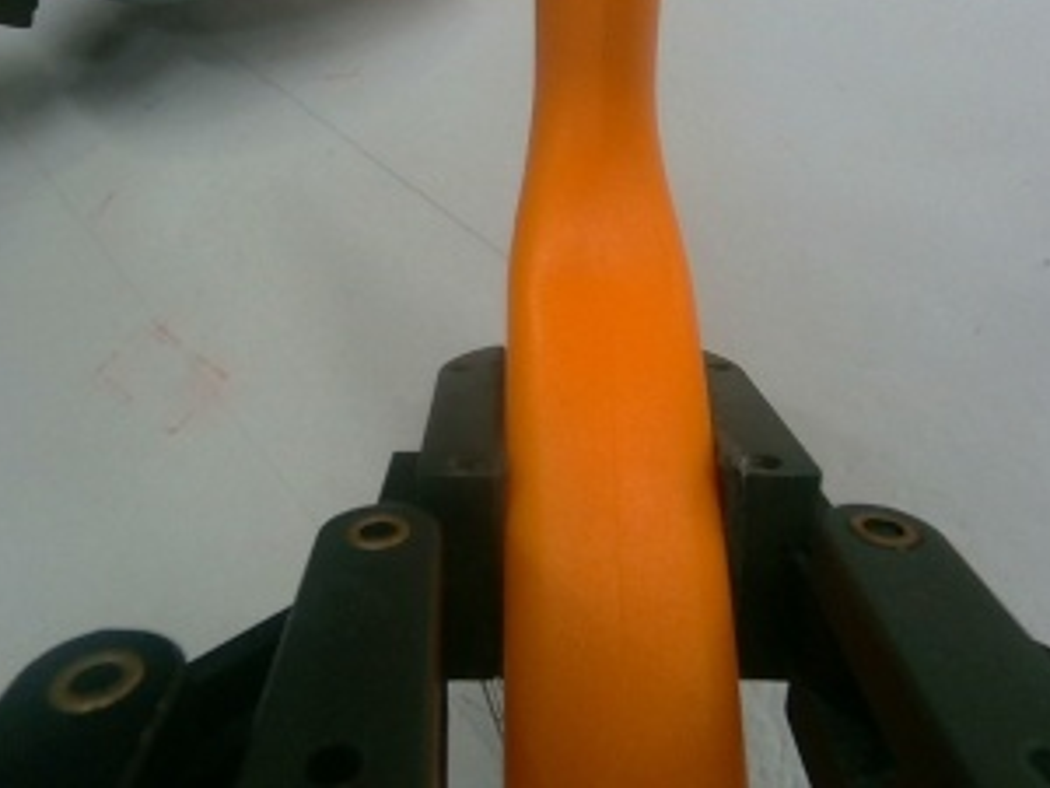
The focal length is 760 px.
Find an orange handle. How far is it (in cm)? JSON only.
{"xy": [617, 642], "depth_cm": 7.2}
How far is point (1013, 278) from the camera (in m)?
0.194
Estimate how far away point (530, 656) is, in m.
0.074
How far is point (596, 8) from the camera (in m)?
0.096
